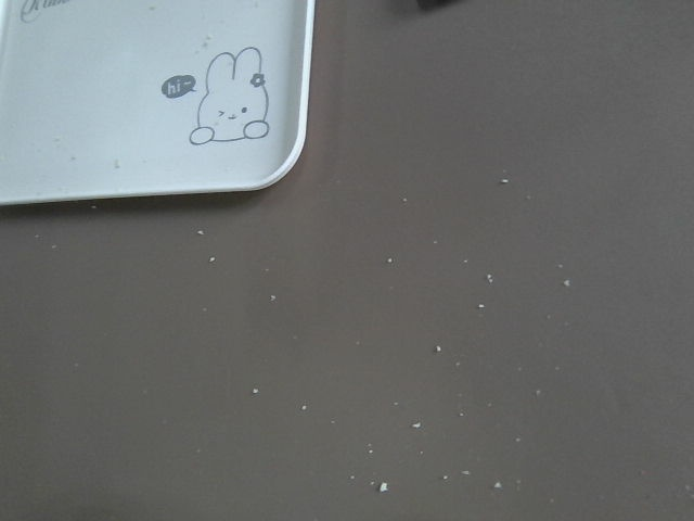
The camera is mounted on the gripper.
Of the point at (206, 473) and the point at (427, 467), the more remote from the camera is the point at (206, 473).
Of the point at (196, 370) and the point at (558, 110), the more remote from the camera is the point at (196, 370).
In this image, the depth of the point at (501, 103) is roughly 27 cm.
